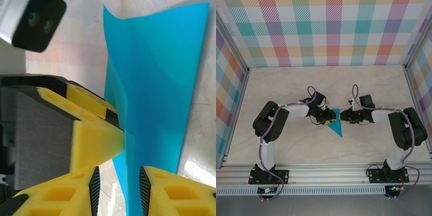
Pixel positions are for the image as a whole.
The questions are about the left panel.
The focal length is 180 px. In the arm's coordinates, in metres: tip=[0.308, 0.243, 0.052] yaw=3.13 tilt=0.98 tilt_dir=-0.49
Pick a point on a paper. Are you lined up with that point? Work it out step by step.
Paper: at (159, 81)
Where the gripper would land, going straight down: (168, 158)
Offset right in the picture ≈ -0.007 m
Offset up in the picture ≈ 0.052 m
Picture right, in the arm's axes = (cos(yaw), sin(yaw)) = (cos(3.13), sin(3.13)) = (-1.000, 0.012)
Picture up, in the arm's axes = (-sin(yaw), cos(yaw)) = (-0.012, -1.000)
Move = offset right · picture right + offset up · picture up = -0.007 · (-1.000, 0.012) + 0.052 · (-0.012, -1.000) = (0.006, -0.052) m
New position = tip + move = (0.308, 0.243) + (0.006, -0.052) = (0.314, 0.191) m
Distance to move = √(0.006² + (-0.052)²) = 0.052 m
Lined up (within 0.02 m)? 0.052 ≥ 0.02, so no
